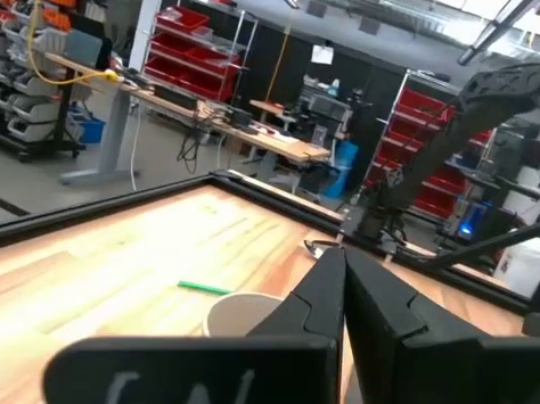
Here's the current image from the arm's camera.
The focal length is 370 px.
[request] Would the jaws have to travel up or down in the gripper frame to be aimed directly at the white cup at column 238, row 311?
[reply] In the tool frame, pointing straight at the white cup at column 238, row 311 requires the gripper to move down.
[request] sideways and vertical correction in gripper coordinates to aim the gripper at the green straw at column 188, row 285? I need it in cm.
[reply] The gripper should go 15.8 cm left and 18.7 cm down.
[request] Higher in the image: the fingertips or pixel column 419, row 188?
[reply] Pixel column 419, row 188 is higher in the image.
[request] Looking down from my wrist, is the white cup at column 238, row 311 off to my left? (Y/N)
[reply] Y
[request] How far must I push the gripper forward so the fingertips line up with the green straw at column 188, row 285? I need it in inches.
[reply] Approximately 11.2 in.
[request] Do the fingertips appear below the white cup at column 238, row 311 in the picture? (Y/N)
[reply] N.
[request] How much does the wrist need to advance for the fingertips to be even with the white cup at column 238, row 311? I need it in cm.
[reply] Looks like 12.0 cm.
